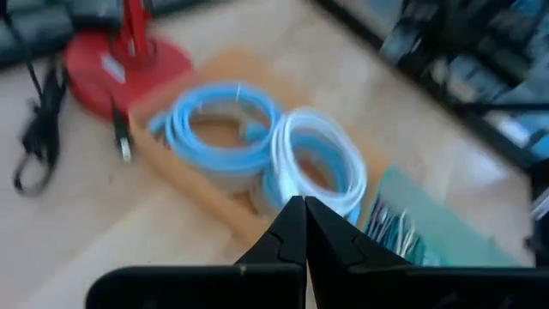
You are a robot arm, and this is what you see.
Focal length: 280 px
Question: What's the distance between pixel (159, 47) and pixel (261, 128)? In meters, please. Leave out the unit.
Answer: 0.178

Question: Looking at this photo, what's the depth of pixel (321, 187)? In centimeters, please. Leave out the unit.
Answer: 35.9

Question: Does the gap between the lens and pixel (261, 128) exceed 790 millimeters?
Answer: no

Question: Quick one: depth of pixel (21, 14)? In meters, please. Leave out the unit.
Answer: 0.329

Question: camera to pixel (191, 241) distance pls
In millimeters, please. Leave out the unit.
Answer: 279

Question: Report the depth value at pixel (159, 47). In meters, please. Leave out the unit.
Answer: 0.369

